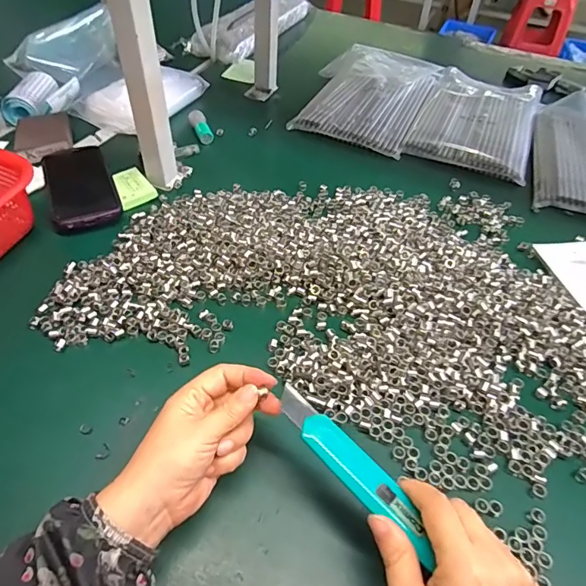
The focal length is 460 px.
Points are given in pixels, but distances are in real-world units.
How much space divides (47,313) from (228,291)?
18.0 centimetres

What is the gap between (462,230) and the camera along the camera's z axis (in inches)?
23.01

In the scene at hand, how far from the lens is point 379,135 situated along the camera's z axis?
0.728 metres

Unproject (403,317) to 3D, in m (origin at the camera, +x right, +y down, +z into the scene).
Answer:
(0.111, 0.025, 0.462)

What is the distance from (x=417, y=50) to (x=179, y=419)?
1.074 metres

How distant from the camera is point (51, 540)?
0.265 meters

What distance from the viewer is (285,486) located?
35.4 cm

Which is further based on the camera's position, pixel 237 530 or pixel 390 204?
pixel 390 204

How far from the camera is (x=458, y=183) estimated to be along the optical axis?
66.2cm

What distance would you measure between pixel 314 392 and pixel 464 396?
0.136 meters

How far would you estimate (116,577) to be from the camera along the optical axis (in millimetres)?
267

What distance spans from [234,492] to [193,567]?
5.6cm

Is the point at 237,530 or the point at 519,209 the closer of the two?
the point at 237,530

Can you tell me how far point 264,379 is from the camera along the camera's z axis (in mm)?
342

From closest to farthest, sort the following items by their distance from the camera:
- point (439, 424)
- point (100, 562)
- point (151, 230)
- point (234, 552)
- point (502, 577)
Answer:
point (502, 577)
point (100, 562)
point (234, 552)
point (439, 424)
point (151, 230)

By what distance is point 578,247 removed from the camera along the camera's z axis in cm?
56.5

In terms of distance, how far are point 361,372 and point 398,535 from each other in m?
0.164

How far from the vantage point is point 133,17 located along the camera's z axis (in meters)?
0.464

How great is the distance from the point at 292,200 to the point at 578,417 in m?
0.391

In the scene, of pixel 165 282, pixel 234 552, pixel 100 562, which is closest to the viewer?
pixel 100 562

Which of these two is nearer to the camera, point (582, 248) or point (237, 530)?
point (237, 530)

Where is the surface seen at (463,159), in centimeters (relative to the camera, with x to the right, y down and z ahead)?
(26.0, -20.4, 69.9)

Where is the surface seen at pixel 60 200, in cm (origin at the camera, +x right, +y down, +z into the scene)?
(-29.0, -11.5, 57.2)
